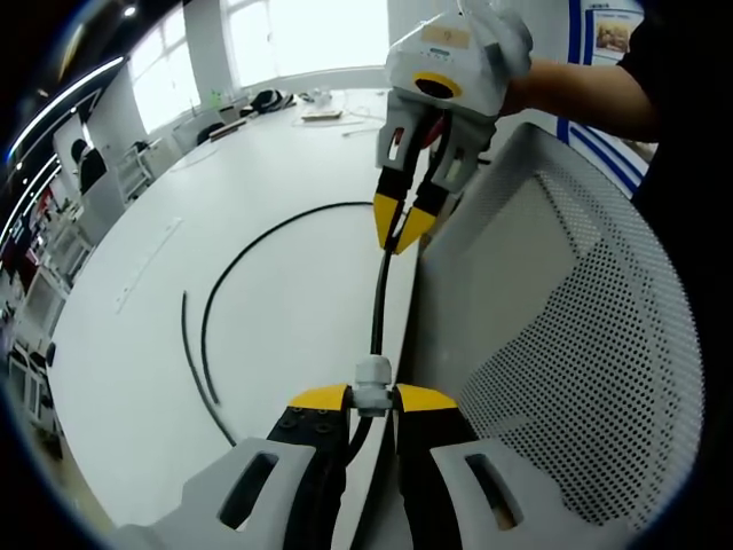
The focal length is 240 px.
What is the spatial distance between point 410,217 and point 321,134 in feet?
2.31

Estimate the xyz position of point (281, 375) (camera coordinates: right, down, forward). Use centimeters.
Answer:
(-10.2, 11.3, 24.8)

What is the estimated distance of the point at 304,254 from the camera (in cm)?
36.0

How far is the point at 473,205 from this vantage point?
0.793 feet

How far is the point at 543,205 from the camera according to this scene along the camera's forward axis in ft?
0.50

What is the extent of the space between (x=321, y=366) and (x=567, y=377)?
0.776 feet

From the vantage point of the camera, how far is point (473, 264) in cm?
23.3

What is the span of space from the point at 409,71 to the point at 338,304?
0.860 feet

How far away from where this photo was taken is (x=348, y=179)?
0.49m

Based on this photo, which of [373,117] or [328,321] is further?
[373,117]

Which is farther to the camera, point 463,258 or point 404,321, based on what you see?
point 404,321

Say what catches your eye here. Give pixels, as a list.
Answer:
- black cable [378,304]
- pale cable gland [372,378]

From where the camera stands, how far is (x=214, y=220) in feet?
1.45

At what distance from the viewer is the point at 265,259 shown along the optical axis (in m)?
0.36

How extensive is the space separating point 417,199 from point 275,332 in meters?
0.23

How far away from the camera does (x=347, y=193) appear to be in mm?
458

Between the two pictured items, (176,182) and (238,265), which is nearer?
(238,265)

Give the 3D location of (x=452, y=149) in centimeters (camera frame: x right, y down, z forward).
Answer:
(5.9, -9.0, 14.9)
